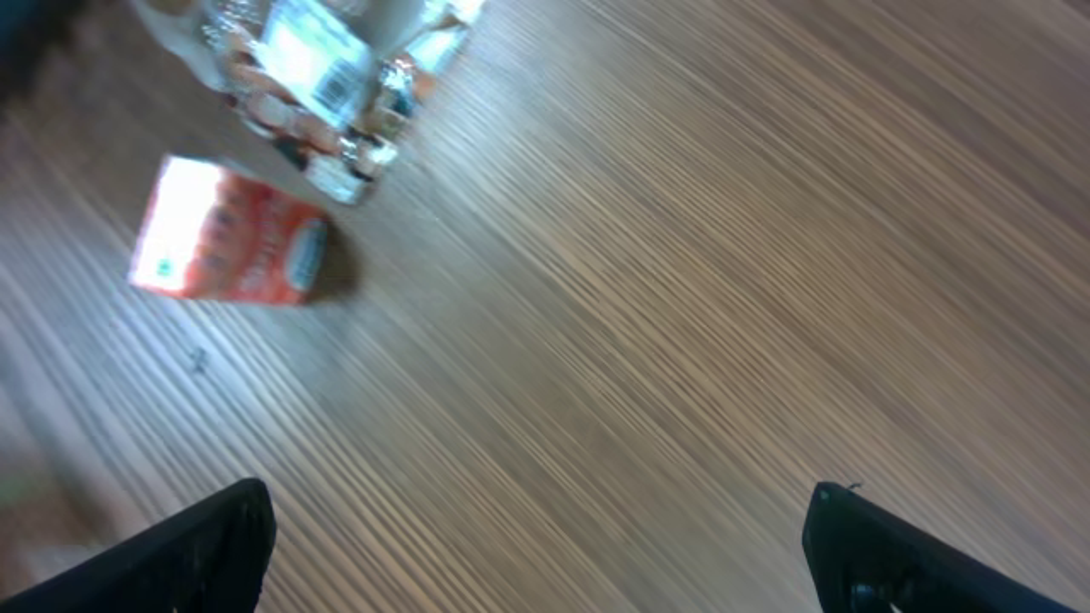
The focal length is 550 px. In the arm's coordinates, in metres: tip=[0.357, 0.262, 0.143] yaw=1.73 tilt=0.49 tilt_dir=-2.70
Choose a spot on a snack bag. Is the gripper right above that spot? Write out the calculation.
Snack bag: at (232, 237)
Spot straight below the gripper: (591, 399)
Error right in the image ~ -0.136 m
Error up in the image ~ 0.065 m
Image right, in the arm's axes = (cos(yaw), sin(yaw)) = (cos(1.73), sin(1.73)) = (-0.159, 0.987)
Image up, in the arm's axes = (-sin(yaw), cos(yaw)) = (-0.987, -0.159)
Move = error right * image right + error up * image up = -0.136 * (-0.159, 0.987) + 0.065 * (-0.987, -0.159) = (-0.043, -0.145) m
Target = tip + move = (0.357, 0.262) + (-0.043, -0.145) = (0.314, 0.117) m
Length of the move = sqrt((-0.043)**2 + (-0.145)**2) = 0.151 m
Lined up (within 0.02 m)? 0.151 >= 0.02, so no
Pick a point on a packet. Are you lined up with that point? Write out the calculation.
Packet: at (324, 67)
Spot straight below the gripper: (591, 399)
Error right in the image ~ -0.119 m
Error up in the image ~ 0.149 m
Image right, in the arm's axes = (cos(yaw), sin(yaw)) = (cos(1.73), sin(1.73)) = (-0.159, 0.987)
Image up, in the arm's axes = (-sin(yaw), cos(yaw)) = (-0.987, -0.159)
Move = error right * image right + error up * image up = -0.119 * (-0.159, 0.987) + 0.149 * (-0.987, -0.159) = (-0.128, -0.141) m
Target = tip + move = (0.357, 0.262) + (-0.128, -0.141) = (0.229, 0.121) m
Length of the move = sqrt((-0.128)**2 + (-0.141)**2) = 0.190 m
Lined up (within 0.02 m)? 0.190 >= 0.02, so no
